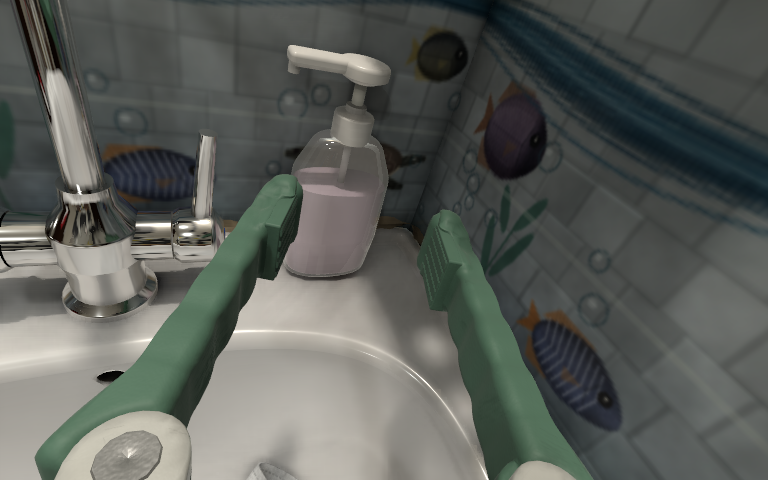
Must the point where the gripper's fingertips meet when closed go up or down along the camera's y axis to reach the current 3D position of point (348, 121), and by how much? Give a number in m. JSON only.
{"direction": "up", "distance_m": 0.071}

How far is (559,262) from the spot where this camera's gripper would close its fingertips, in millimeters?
139

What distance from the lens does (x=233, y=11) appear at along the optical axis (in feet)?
0.760

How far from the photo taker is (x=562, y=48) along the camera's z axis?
0.762 ft

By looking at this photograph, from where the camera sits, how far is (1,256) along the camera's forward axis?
20.4 cm

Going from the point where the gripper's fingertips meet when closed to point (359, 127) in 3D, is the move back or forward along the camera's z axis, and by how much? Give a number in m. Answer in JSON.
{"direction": "forward", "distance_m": 0.073}

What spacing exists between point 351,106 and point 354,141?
23mm

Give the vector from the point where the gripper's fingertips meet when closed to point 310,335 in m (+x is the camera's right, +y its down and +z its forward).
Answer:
(-0.045, 0.077, 0.101)

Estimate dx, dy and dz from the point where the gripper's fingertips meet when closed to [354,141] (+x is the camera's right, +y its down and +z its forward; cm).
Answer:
(-1.0, -6.1, 7.9)

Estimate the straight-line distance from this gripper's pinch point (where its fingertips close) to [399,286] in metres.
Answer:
0.175

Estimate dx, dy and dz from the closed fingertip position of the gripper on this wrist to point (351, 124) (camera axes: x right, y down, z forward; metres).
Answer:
(-0.012, -0.070, 0.071)

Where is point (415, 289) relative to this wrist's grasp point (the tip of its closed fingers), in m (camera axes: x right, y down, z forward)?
(0.039, 0.052, 0.167)

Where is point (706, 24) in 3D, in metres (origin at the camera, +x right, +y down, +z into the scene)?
(0.143, -0.096, 0.166)

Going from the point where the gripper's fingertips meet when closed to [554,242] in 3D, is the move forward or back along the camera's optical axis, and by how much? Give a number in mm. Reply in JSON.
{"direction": "forward", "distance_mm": 66}

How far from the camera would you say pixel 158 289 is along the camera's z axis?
0.897 feet

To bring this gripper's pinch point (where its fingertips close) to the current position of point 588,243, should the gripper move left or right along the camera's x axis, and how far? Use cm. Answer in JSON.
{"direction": "right", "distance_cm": 13.0}

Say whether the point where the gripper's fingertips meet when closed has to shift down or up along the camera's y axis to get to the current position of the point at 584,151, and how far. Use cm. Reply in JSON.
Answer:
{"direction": "up", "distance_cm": 4.6}

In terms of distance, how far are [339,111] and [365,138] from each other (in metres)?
0.025

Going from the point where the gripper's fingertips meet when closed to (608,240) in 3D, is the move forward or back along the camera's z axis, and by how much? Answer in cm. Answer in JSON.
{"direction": "forward", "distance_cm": 3.4}

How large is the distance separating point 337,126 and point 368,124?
0.069 feet
